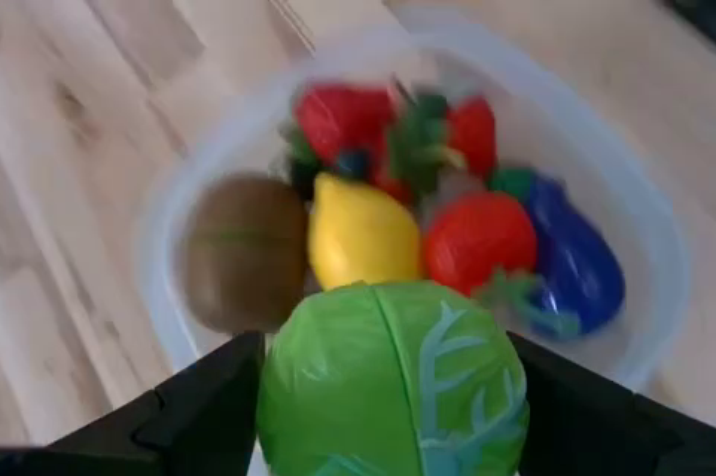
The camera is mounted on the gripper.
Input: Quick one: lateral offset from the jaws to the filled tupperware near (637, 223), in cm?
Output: 10.5 cm to the right
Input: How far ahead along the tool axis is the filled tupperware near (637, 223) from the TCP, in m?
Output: 0.086 m
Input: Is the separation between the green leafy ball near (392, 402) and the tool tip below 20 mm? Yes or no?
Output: No
